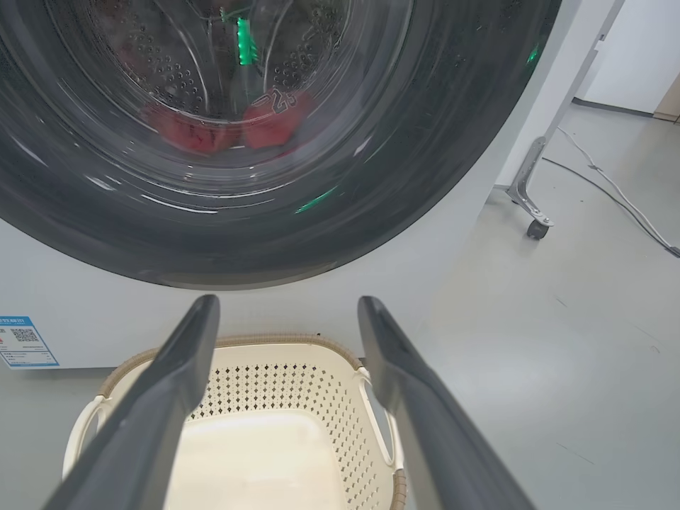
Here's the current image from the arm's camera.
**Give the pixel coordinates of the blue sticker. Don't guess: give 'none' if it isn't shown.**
[15, 341]

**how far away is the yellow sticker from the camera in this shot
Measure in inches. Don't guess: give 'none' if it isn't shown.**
none

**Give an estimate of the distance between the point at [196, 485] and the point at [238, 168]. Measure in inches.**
14.1 inches.

